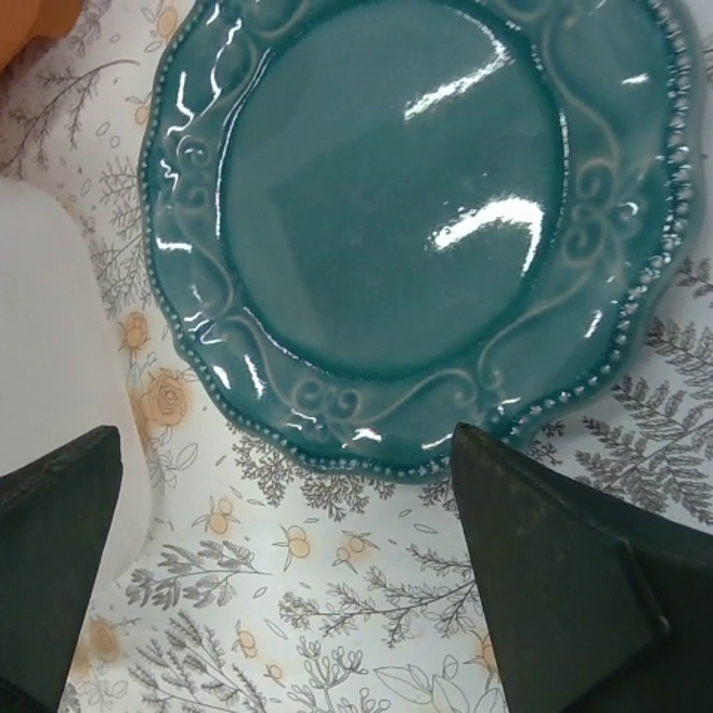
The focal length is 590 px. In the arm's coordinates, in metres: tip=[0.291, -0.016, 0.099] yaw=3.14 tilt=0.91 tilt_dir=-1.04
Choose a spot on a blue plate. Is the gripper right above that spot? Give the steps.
Blue plate: pixel (421, 208)
Spot straight below the gripper: (402, 394)
Offset right in the image ~ 0.004 m
Offset up in the image ~ 0.066 m
Image right, in the arm's axes = (cos(yaw), sin(yaw)) = (cos(3.14), sin(3.14)) = (-1.000, 0.002)
Image up, in the arm's axes = (-sin(yaw), cos(yaw)) = (-0.002, -1.000)
Move = offset right * image right + offset up * image up = 0.004 * (-1.000, 0.002) + 0.066 * (-0.002, -1.000) = (-0.004, -0.066) m
New position = tip + move = (0.291, -0.016) + (-0.004, -0.066) = (0.287, -0.082) m
Length of the move = sqrt((-0.004)**2 + (-0.066)**2) = 0.066 m
Lined up (within 0.02 m)? 0.066 >= 0.02, so no
